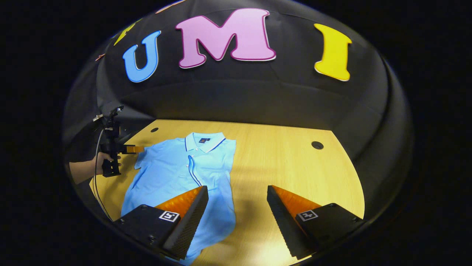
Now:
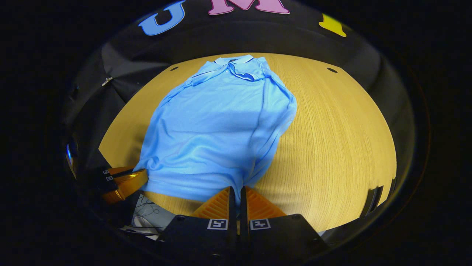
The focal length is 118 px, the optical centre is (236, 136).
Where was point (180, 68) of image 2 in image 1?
[160, 130]
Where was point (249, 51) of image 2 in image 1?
[227, 121]
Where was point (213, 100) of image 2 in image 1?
hidden
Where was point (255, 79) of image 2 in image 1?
hidden
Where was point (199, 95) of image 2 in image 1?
[157, 193]
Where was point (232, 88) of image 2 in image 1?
hidden
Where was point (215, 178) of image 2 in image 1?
out of view
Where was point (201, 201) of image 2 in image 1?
out of view
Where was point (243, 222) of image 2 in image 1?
on the gripper
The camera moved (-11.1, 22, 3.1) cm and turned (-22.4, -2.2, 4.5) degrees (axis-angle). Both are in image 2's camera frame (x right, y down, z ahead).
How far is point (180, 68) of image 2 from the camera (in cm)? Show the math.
In image 1: (160, 130)
Lens distortion: too large to triangulate
Depth: about 50.7 cm
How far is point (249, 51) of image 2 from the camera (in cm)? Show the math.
In image 1: (227, 121)
Lens distortion: too large to triangulate
Depth: about 49.8 cm
